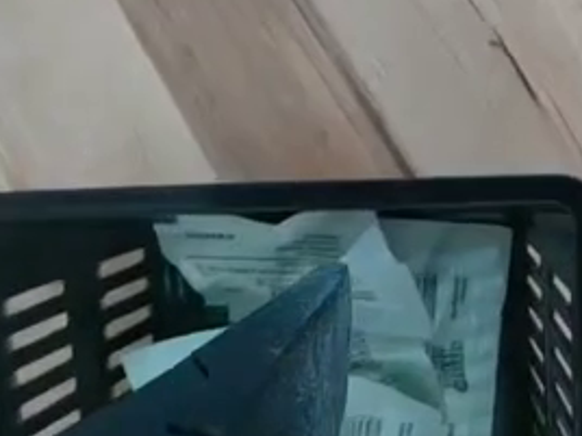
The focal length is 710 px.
(1) How far is the spot at pixel column 415, row 421 from me, looking through this camera?
Solution: about 16.4 cm
(2) Okay, the spot at pixel column 98, row 98 versus the spot at pixel column 53, row 226: which one's closer to the camera?
Solution: the spot at pixel column 53, row 226
(3) Is the spot at pixel column 422, row 113 more than 11 cm from where the picture was taken?
Solution: yes
